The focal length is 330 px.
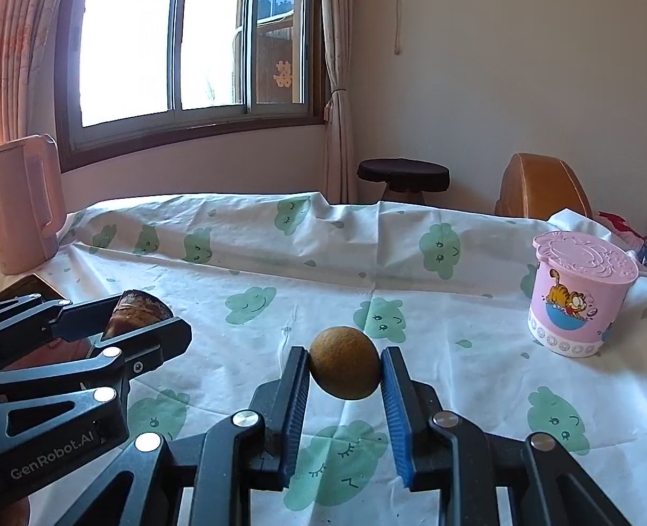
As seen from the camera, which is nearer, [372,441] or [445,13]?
[372,441]

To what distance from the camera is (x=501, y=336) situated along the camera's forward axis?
0.815 ft

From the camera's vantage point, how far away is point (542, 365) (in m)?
0.212

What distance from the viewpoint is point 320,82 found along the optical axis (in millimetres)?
2116

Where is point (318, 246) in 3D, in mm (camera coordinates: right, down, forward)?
(-5, -18, 350)

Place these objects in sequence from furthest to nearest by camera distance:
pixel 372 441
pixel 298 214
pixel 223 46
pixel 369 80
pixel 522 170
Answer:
pixel 369 80
pixel 223 46
pixel 522 170
pixel 298 214
pixel 372 441

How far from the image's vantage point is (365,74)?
7.300ft

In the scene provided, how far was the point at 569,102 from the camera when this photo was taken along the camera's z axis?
1.538 metres

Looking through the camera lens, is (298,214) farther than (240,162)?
No

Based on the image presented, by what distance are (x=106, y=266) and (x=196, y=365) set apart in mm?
250

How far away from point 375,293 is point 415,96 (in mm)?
2278

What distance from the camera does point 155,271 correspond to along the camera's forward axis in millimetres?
362

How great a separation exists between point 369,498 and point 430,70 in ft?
8.222

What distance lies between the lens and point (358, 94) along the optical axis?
231.3cm

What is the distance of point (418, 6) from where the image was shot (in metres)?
1.806

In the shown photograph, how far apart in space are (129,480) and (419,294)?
291 mm

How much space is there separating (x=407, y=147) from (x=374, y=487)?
2.444 meters

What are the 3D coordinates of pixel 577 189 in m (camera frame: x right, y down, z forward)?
(0.939, -0.284, 0.926)

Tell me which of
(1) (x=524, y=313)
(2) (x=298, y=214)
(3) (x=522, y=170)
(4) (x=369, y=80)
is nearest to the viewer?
(1) (x=524, y=313)

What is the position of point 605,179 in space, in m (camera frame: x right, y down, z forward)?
(1.922, -0.600, 1.573)

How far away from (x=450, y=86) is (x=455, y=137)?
0.391 m

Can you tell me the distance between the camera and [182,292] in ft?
1.053

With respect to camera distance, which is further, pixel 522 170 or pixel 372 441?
pixel 522 170
